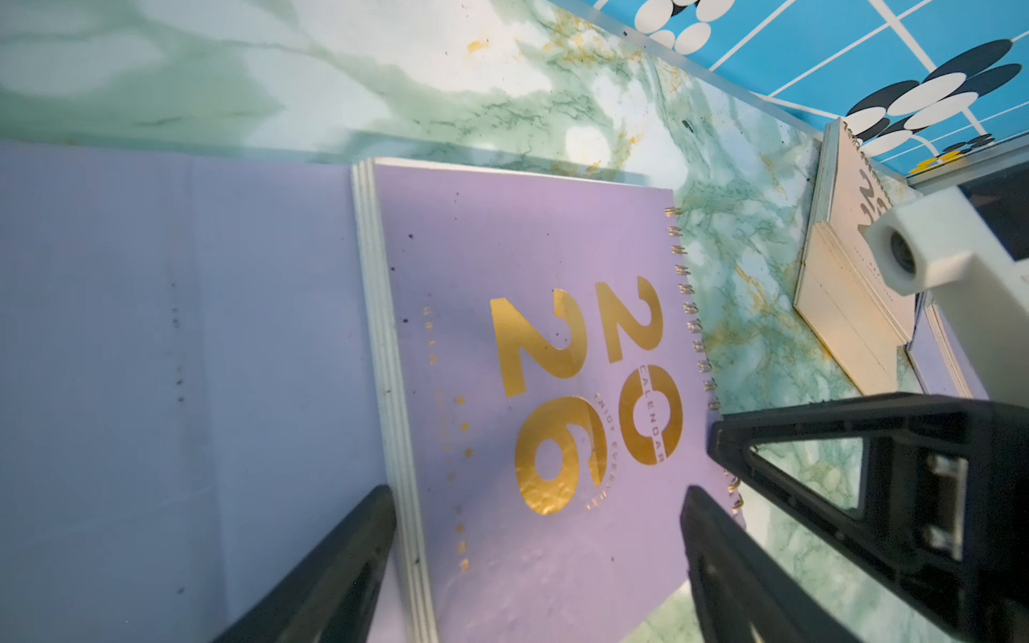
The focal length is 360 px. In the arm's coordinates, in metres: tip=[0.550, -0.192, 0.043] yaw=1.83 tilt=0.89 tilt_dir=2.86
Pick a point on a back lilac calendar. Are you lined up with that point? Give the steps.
Back lilac calendar: pixel (548, 403)
Where the gripper would land if lowered vertically: (496, 490)
Offset right in the image ~ 0.020 m
Offset up in the image ~ 0.025 m
Image right, in the arm's axes = (cos(yaw), sin(yaw)) = (cos(1.83), sin(1.83)) = (-0.256, 0.967)
Image up, in the arm's axes = (-sin(yaw), cos(yaw)) = (-0.967, -0.256)
Move = offset right * image right + offset up * image up = 0.020 * (-0.256, 0.967) + 0.025 * (-0.967, -0.256) = (-0.029, 0.013) m
Goal = tip + move = (0.550, -0.192) + (-0.029, 0.013) = (0.521, -0.179) m
Distance to move = sqrt((-0.029)**2 + 0.013**2) = 0.032 m
Lined up (within 0.02 m)? 0.032 >= 0.02, so no
